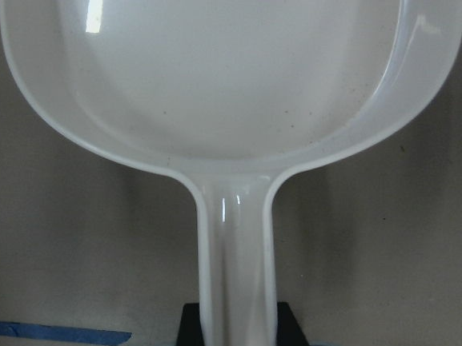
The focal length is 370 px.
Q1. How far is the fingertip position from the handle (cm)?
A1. 3 cm

